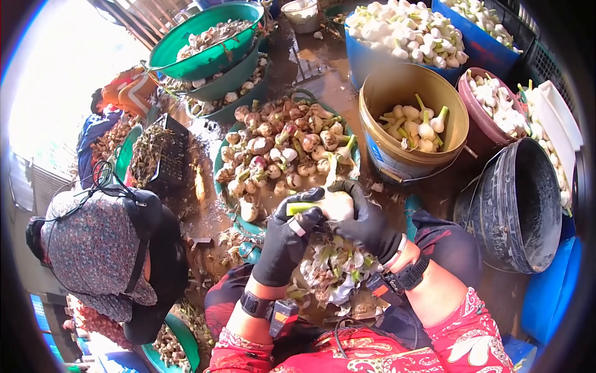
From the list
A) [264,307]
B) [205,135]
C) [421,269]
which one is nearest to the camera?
[421,269]

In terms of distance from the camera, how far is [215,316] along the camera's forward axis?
28.1 centimetres

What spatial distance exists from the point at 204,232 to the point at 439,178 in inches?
41.85

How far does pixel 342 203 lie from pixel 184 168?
3.314ft

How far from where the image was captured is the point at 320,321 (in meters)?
0.622

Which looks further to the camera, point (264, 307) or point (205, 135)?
point (205, 135)

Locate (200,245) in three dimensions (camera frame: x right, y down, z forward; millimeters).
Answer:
(-467, 248, 810)

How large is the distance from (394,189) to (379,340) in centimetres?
54.6

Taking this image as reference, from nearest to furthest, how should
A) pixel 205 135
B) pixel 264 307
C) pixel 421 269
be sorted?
pixel 421 269, pixel 264 307, pixel 205 135

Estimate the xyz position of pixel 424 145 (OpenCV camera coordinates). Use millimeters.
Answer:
(394, -153, 490)

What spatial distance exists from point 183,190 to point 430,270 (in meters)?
1.110

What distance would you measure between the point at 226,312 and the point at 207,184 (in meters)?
0.743

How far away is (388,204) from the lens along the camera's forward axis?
66.1cm

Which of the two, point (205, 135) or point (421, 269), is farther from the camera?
point (205, 135)

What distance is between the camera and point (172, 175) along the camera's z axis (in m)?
0.853

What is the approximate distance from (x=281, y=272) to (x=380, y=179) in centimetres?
57.1

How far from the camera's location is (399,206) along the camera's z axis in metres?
0.647

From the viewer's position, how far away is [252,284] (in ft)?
0.862

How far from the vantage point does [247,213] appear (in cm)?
60.2

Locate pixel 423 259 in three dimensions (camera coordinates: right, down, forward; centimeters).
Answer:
(18.2, 9.4, 22.3)

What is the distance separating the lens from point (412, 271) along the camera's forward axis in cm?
21.8

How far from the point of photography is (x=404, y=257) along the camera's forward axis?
23.1cm
